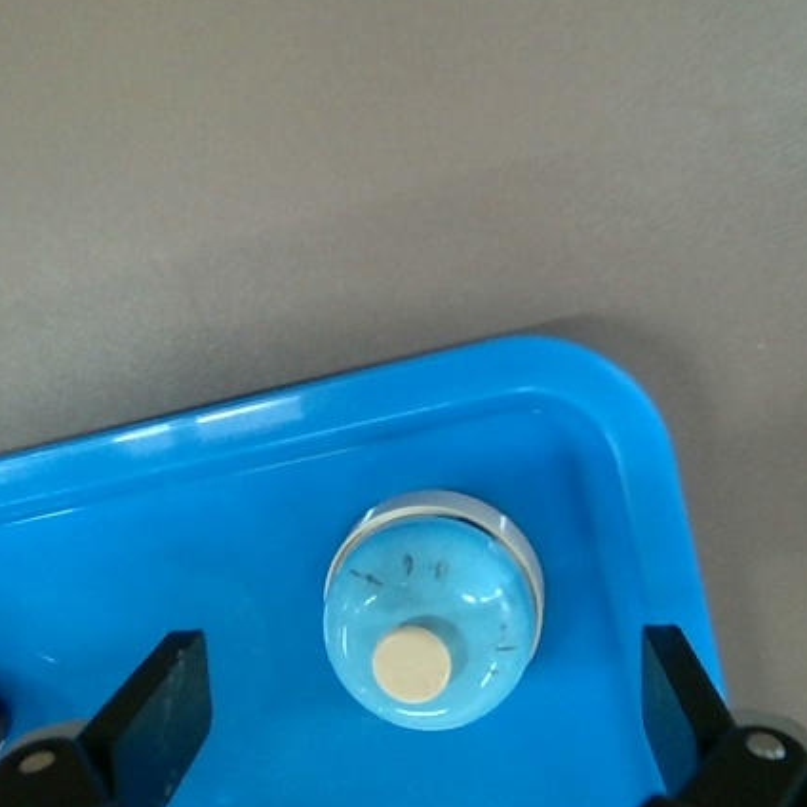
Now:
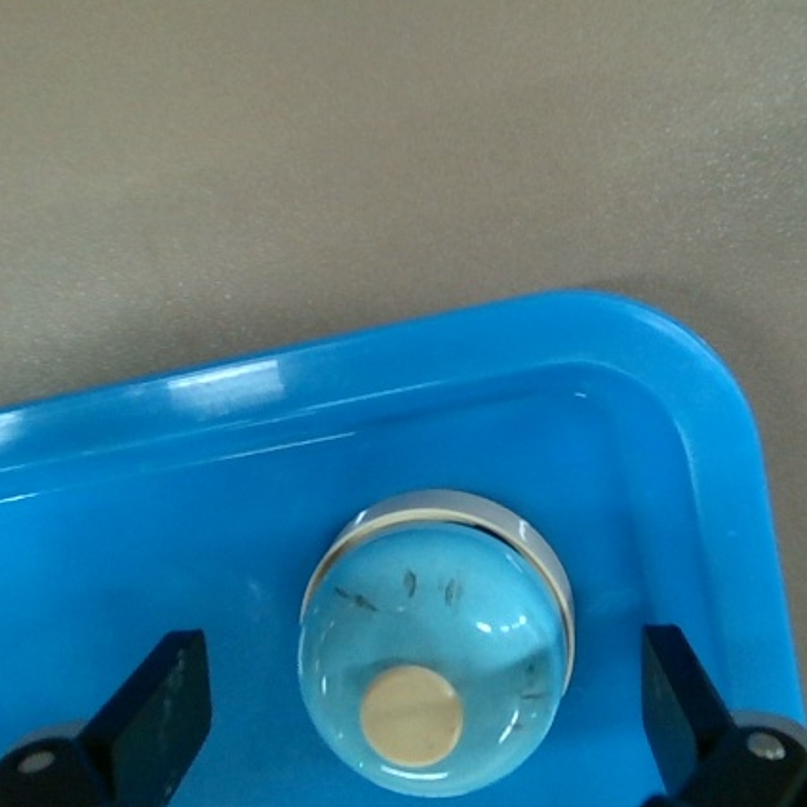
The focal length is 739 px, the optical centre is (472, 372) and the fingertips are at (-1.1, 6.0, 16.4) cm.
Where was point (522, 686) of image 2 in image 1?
[497, 640]
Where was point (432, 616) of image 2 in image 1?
[425, 589]
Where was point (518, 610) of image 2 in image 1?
[494, 583]
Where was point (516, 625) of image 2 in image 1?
[493, 596]
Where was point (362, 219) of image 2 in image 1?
[363, 276]
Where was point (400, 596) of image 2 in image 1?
[400, 574]
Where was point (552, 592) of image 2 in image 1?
[522, 569]
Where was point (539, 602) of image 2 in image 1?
[511, 577]
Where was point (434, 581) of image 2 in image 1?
[427, 562]
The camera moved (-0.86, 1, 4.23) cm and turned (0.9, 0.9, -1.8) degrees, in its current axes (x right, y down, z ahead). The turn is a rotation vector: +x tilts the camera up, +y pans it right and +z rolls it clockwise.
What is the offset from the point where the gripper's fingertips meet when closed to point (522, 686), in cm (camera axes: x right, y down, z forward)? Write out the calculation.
Same point in image 1: (497, 640)
Lens distortion: small
With the camera's turn undone = (497, 640) rotated by (-0.9, -0.9, 1.8) degrees = (477, 654)
Shift in x = 477 - 522 = -45 px
Pixels from centre = 477 - 472 = 5 px
Depth = (focal length · move right - pixels from centre · move ahead) / shift = (739 · (-0.86) - 5 · 4.23) / (-45) = (-635.54 - 21.15) / (-45) = -656.69 / (-45) = 14.6 cm
Right of the camera = (x - centre x) · depth / focal length = (522 - 472) · 14.6 / 739 = 1.0 cm
Down from the camera = (y - centre y) · depth / focal length = (686 - 372) · 14.6 / 739 = 6.2 cm
From the fingertips = (right, down, depth) - fingertips = (1.0, 6.2, 14.6) - (-1.1, 6.0, 16.4) = (2.1, 0.2, -1.8) cm
Between the fingers? maybe
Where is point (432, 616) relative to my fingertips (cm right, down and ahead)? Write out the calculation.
Same point in image 1: (425, 589)
Lens distortion: small
With the camera's turn undone = (425, 589) rotated by (-0.9, -0.9, 1.8) degrees = (406, 600)
Shift in x = 406 - 432 = -26 px
Pixels from centre = 406 - 472 = -66 px
Depth = (focal length · move right - pixels from centre · move ahead) / shift = (739 · (-0.86) - (-66) · 4.23) / (-26) = (-635.54 - (-279.18)) / (-26) = -356.36 / (-26) = 13.7 cm
Right of the camera = (x - centre x) · depth / focal length = (432 - 472) · 13.7 / 739 = -0.7 cm
Down from the camera = (y - centre y) · depth / focal length = (616 - 372) · 13.7 / 739 = 4.5 cm
From the fingertips = (right, down, depth) - fingertips = (-0.7, 4.5, 13.7) - (-1.1, 6.0, 16.4) = (0.4, -1.5, -2.7) cm
Between the fingers? maybe
